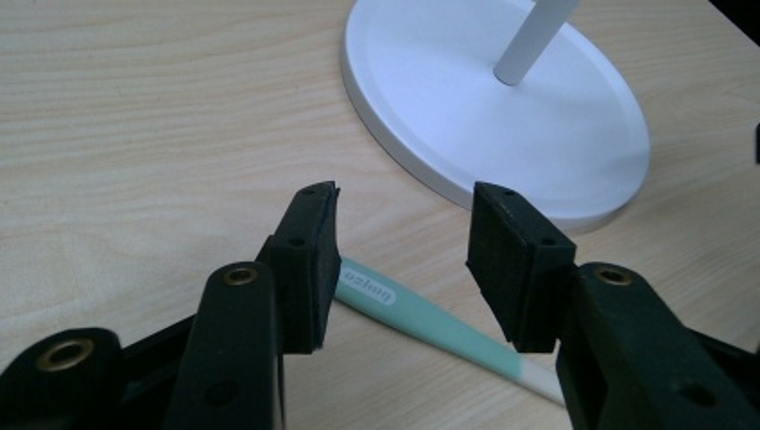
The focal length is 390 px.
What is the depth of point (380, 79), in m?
0.211
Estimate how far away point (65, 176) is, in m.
0.150
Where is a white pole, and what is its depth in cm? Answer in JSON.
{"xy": [524, 60], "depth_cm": 22.7}
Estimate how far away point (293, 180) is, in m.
0.177
